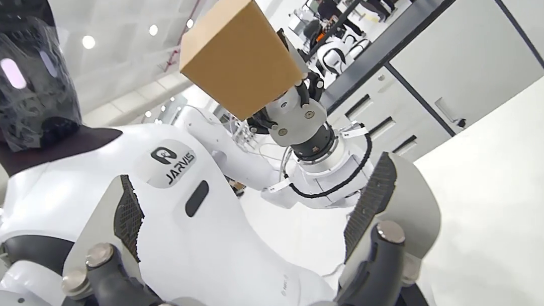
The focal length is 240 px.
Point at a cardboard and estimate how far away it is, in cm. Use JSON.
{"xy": [232, 53], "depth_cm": 20.0}
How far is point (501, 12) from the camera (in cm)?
72.6
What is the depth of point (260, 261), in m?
0.417
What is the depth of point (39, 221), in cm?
25.6
